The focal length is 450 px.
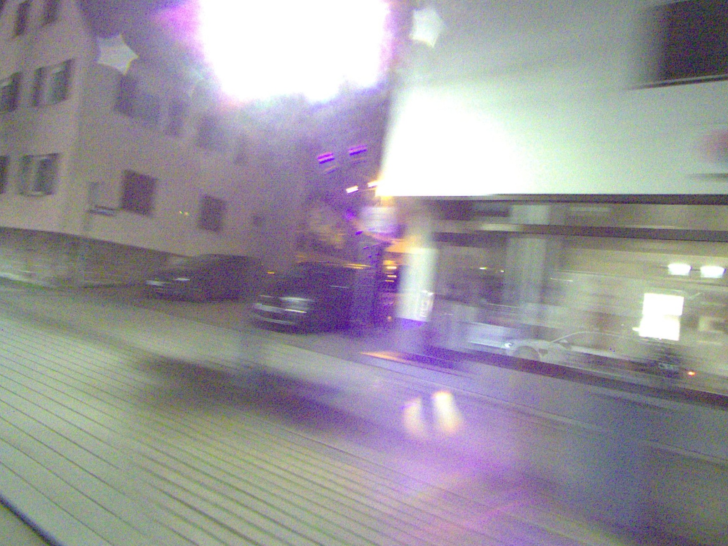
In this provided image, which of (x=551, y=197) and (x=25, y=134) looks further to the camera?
(x=25, y=134)

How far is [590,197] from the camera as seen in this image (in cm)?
610

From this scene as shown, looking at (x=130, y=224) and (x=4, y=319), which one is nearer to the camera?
(x=4, y=319)

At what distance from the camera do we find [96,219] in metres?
14.5

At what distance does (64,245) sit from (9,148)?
5.49m

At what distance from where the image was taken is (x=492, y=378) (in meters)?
6.53

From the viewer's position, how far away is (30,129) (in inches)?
612

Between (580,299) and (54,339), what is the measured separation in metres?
7.90

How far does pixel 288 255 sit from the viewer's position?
72.1 ft

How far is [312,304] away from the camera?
974 centimetres

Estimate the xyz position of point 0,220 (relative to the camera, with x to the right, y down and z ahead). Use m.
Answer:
(-12.55, -1.73, 16.04)

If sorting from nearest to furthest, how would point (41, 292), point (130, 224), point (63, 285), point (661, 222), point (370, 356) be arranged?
point (661, 222) < point (370, 356) < point (41, 292) < point (63, 285) < point (130, 224)

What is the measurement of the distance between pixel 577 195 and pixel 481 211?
2143 millimetres

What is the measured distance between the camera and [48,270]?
1378cm

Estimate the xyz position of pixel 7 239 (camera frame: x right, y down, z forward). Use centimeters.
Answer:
(-1181, -106, 1541)

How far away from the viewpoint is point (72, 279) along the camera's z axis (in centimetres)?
1400

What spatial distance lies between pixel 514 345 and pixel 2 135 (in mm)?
19234

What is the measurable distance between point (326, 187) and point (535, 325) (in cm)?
3574

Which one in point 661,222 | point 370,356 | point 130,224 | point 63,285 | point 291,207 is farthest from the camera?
point 291,207

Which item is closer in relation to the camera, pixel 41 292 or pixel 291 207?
pixel 41 292

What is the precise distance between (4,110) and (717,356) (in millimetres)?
22776

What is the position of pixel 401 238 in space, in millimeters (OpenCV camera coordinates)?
(2993, -2629, 35986)

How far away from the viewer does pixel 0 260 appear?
1559 centimetres
